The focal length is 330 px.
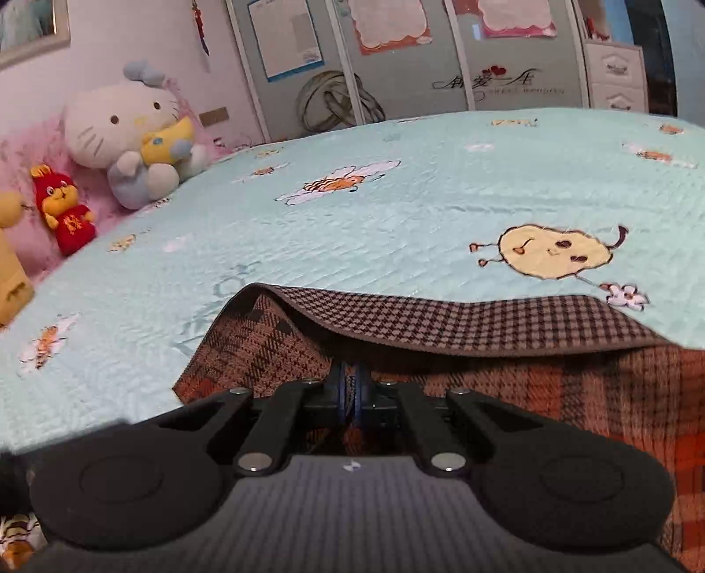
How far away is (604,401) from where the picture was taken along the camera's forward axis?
0.097 m

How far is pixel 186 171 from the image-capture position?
37.32 inches

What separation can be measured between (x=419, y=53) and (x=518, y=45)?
0.555 m

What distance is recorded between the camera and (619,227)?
20.9 centimetres

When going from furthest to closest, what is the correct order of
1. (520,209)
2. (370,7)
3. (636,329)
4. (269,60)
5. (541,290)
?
(269,60) → (370,7) → (520,209) → (541,290) → (636,329)

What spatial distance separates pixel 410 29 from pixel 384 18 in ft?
0.543

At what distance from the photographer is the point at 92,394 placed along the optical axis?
195 mm

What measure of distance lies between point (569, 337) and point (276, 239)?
29.2 centimetres

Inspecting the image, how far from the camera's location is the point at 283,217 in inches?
15.42

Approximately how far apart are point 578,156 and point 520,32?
149.7 cm

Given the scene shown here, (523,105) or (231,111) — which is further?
(231,111)

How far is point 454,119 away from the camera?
2.385 ft

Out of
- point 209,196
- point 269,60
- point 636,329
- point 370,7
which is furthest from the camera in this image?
point 269,60

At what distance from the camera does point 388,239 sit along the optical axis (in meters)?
0.277

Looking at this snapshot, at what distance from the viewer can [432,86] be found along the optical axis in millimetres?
1545

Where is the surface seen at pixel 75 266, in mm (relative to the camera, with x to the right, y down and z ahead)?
(-680, -55, 580)

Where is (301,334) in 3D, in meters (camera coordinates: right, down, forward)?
(-0.028, 0.024, 0.169)

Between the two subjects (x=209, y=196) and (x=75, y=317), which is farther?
(x=209, y=196)

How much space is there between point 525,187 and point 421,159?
0.200 m

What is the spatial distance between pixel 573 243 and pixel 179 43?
2052 millimetres

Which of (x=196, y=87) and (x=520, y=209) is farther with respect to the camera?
(x=196, y=87)

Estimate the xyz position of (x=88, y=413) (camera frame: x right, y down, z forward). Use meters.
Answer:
(-0.206, 0.096, 0.176)

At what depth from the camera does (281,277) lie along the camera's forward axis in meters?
0.268
